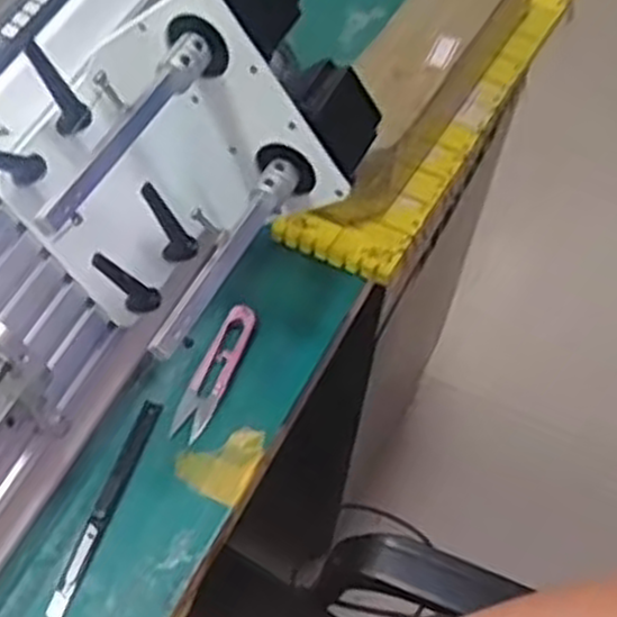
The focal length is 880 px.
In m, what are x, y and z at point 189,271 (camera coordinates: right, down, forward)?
(-0.074, -0.022, 0.539)

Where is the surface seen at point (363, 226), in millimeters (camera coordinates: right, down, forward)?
(34, -54, 622)

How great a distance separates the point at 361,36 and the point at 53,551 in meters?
0.50

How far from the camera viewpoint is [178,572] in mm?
476

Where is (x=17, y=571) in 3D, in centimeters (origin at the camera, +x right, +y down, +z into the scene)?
(-16.5, 15.0, 46.9)

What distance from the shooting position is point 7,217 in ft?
1.58

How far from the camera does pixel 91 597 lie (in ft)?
1.51

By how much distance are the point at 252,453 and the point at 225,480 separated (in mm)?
24

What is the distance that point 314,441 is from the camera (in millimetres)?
1233

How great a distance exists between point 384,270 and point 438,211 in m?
0.07

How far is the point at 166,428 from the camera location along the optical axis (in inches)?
20.76

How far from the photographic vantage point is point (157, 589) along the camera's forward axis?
18.39 inches

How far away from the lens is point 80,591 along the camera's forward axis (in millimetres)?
459

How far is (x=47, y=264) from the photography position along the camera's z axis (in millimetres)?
495

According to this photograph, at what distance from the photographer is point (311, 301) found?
604mm
